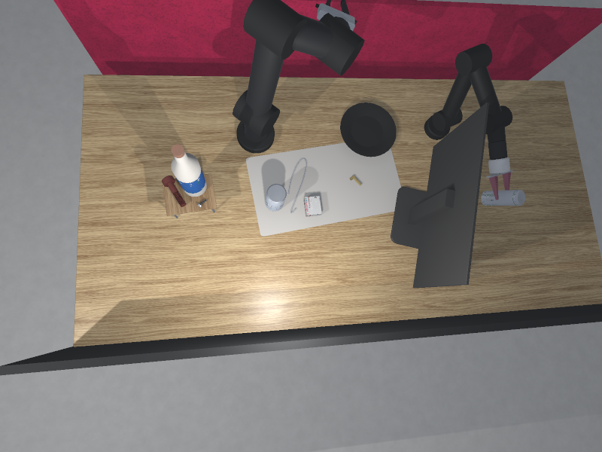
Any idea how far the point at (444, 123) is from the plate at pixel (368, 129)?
0.9ft
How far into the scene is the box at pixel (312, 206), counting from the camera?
4.4ft
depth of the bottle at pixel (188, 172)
3.4ft
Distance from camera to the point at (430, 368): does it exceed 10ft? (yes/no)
no
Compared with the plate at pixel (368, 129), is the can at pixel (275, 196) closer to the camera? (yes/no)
yes
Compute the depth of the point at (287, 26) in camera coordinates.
2.8ft
